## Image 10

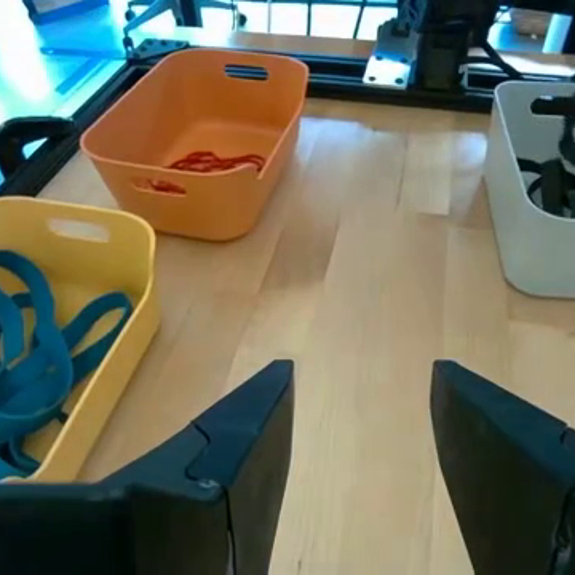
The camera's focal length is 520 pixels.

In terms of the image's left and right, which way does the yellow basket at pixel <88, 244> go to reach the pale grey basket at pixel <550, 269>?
Right.
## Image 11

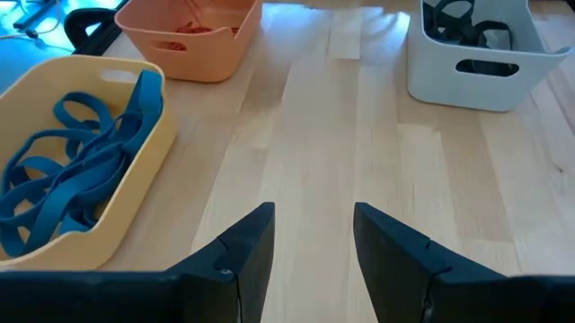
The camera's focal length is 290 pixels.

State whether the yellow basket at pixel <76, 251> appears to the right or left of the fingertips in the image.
Left.
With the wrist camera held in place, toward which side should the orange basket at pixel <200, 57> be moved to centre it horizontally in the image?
Right.
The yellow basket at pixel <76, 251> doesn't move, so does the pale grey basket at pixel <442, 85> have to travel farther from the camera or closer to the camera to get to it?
Closer.
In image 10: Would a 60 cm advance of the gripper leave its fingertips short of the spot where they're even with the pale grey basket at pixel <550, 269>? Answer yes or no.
No.
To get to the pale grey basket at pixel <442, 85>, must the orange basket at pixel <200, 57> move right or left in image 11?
Right.
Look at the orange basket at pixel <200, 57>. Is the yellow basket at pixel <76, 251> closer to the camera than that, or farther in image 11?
Closer.
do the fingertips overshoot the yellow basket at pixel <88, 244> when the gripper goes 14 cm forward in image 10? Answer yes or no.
No.
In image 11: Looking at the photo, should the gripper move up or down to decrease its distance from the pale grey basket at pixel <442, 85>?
Up.
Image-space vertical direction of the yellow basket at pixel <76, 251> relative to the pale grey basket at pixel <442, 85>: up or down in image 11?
Down.
